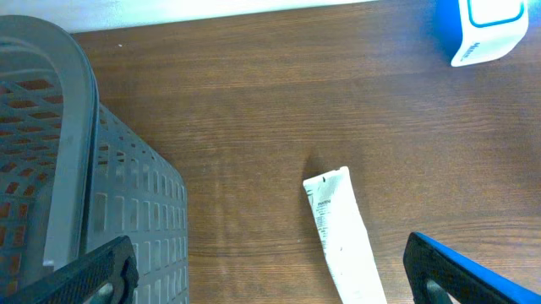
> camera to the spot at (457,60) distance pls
17 in
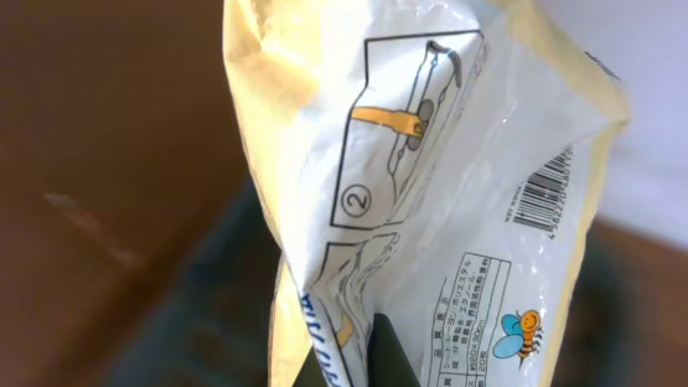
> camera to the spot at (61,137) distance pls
14 in
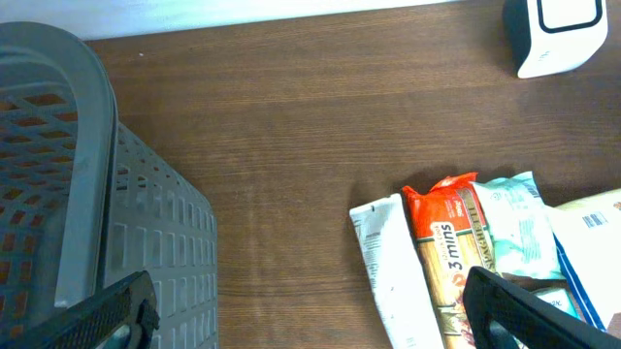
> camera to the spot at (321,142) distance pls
17 in
